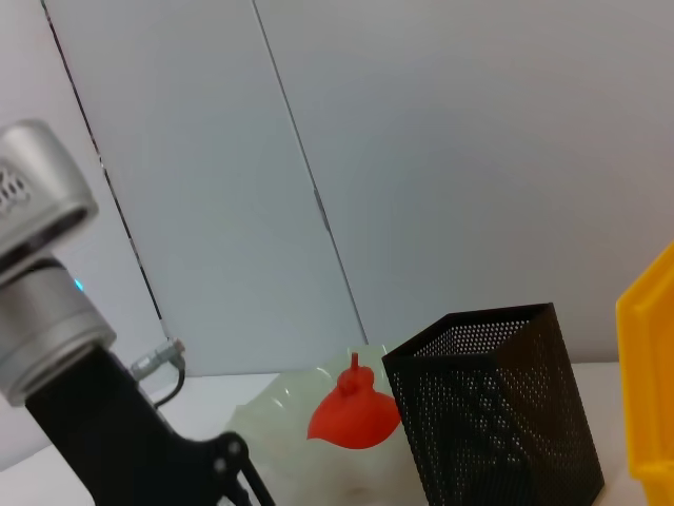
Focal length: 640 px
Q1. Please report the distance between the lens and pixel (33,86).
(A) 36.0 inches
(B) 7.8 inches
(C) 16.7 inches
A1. A

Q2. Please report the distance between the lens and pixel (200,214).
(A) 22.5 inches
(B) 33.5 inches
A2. B

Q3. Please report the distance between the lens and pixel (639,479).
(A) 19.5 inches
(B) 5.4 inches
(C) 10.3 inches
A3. C

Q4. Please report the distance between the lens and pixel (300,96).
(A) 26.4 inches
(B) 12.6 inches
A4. A

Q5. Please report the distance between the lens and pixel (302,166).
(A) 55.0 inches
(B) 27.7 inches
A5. B

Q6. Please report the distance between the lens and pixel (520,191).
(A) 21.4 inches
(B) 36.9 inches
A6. A

